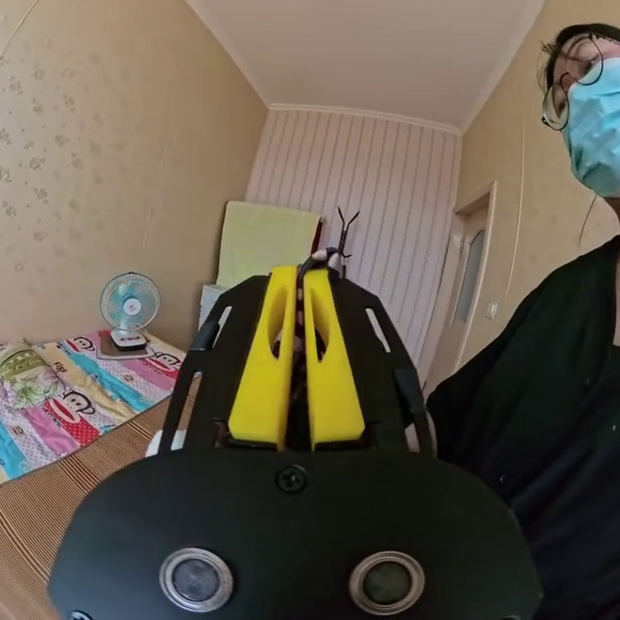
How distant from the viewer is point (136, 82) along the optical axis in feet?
3.44

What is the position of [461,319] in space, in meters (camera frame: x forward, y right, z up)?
(2.173, 1.362, -0.117)

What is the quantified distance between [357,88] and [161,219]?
231.8 cm

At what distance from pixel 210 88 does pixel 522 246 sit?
8.777ft

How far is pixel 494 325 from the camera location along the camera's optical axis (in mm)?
1435

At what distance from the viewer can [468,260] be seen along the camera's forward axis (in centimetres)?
220.8

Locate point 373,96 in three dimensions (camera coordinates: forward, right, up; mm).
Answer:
(2159, 692, 2226)

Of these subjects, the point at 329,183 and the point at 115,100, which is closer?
the point at 115,100

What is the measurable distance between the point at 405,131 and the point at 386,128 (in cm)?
22.0

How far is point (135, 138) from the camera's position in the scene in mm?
1273

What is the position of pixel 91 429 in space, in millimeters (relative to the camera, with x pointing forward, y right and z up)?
(781, -848, -506)

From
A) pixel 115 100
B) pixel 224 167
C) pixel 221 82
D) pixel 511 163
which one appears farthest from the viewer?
pixel 224 167

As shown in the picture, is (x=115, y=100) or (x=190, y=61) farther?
(x=190, y=61)

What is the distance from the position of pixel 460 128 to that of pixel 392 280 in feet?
6.59

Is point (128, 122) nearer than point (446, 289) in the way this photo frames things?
Yes

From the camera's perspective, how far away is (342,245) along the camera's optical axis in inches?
100.65

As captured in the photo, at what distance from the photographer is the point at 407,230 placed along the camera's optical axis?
2.56m

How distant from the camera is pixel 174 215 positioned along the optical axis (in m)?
1.93

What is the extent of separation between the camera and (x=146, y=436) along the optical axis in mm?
883

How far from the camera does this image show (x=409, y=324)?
269.4cm

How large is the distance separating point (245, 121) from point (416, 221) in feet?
7.12

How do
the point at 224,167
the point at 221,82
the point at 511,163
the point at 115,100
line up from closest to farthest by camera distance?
the point at 115,100
the point at 511,163
the point at 221,82
the point at 224,167

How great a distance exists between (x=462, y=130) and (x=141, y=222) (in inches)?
134.33
